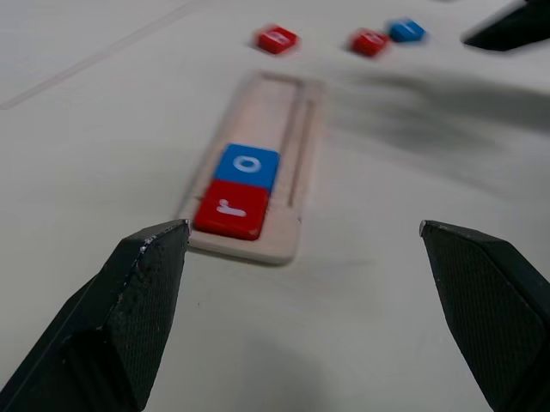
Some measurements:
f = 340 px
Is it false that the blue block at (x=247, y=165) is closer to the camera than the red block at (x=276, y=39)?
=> no
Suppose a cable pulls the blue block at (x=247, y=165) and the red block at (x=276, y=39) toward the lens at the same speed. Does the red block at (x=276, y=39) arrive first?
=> no
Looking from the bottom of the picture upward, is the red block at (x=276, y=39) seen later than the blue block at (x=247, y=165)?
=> yes
